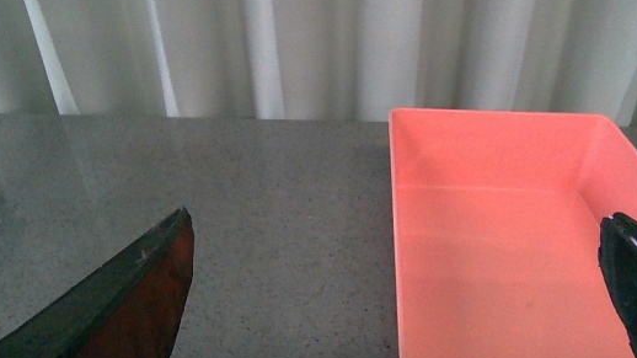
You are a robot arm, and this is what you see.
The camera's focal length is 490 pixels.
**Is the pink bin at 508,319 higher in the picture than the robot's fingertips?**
no

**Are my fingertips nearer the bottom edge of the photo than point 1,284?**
no

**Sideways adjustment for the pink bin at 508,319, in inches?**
5 inches right

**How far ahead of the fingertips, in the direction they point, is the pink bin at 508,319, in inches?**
~8 inches

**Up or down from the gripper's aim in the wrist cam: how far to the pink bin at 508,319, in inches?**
12 inches down

